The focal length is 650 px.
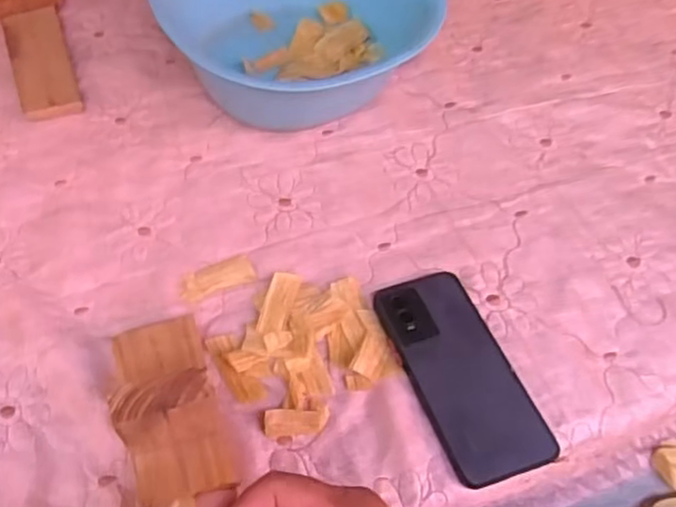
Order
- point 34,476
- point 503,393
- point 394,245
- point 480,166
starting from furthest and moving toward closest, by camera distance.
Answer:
point 480,166, point 394,245, point 503,393, point 34,476

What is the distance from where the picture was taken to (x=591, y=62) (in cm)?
74.4

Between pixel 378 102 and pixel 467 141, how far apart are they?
9.8cm

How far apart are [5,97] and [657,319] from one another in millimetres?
651

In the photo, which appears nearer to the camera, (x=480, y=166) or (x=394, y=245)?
(x=394, y=245)

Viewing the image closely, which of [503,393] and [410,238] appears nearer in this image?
[503,393]

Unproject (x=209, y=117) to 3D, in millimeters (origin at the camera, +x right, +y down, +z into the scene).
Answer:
(-133, -141, 653)

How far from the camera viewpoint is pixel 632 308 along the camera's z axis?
1.932 feet

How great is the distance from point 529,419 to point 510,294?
0.11 meters

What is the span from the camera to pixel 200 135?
0.64 metres

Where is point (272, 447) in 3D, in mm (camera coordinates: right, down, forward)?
(-51, 144, 489)

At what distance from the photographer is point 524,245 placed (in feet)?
2.02

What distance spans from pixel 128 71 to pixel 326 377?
40.0 cm

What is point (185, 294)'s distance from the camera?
539 mm

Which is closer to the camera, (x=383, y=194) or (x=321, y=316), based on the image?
(x=321, y=316)

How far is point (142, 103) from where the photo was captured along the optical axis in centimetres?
65.2

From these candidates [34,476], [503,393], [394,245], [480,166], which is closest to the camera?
[34,476]

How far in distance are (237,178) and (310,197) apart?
7.2cm

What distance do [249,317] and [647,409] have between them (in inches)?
12.43

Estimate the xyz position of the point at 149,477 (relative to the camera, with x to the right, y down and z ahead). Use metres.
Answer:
(-0.132, 0.155, 0.442)

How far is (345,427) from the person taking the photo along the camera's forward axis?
506mm

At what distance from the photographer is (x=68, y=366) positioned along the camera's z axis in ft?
1.63

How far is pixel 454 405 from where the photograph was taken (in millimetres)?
520
